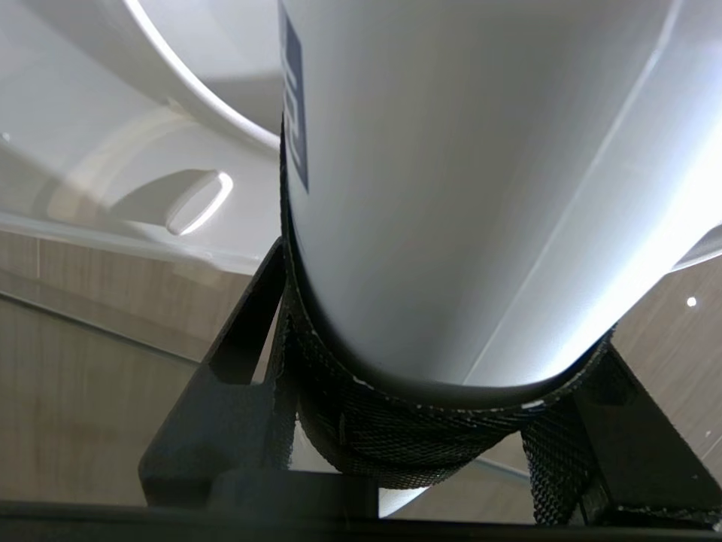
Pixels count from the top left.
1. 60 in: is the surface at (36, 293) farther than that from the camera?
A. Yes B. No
B. No
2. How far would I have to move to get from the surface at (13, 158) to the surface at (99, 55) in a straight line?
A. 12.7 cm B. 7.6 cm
B. 7.6 cm
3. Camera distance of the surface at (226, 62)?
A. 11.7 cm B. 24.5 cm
B. 24.5 cm
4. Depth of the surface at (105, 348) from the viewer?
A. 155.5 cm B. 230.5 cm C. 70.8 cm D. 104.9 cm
C. 70.8 cm
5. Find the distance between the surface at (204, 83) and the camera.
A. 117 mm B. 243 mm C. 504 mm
B. 243 mm
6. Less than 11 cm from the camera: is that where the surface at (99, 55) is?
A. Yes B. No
B. No
